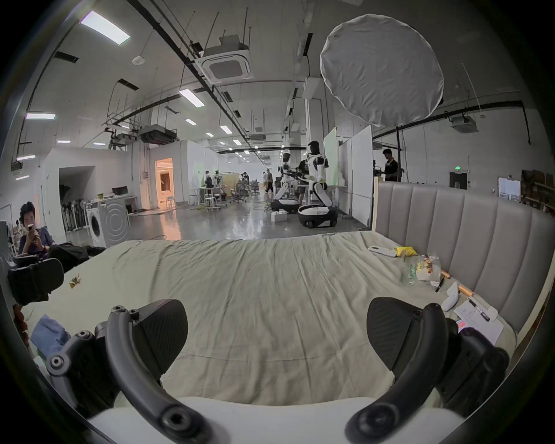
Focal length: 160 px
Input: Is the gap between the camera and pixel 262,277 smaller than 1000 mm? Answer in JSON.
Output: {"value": true}
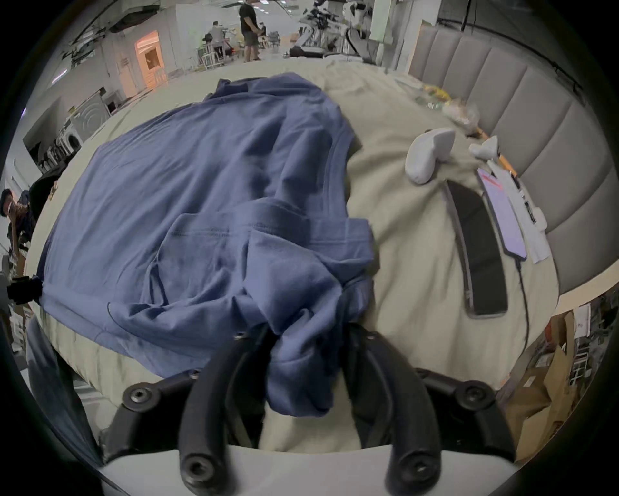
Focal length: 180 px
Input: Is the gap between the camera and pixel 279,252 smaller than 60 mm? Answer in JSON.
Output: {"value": false}
